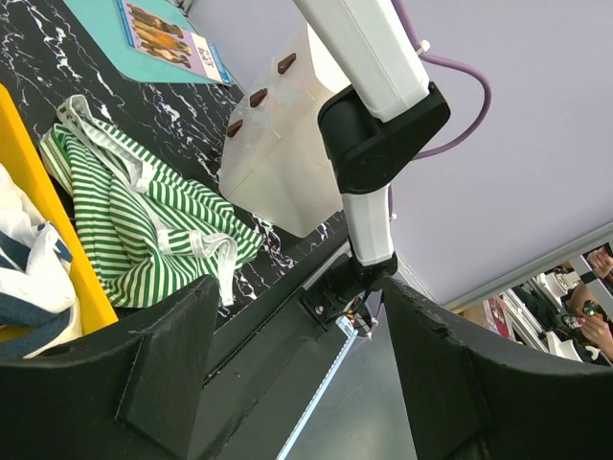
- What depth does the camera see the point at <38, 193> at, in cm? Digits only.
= 36
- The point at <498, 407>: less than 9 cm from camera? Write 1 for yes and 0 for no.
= 1
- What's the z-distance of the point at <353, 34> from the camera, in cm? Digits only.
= 27
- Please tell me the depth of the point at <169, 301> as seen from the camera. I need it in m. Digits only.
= 0.11
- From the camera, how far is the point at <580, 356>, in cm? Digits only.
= 123
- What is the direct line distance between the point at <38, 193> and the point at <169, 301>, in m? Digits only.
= 0.34
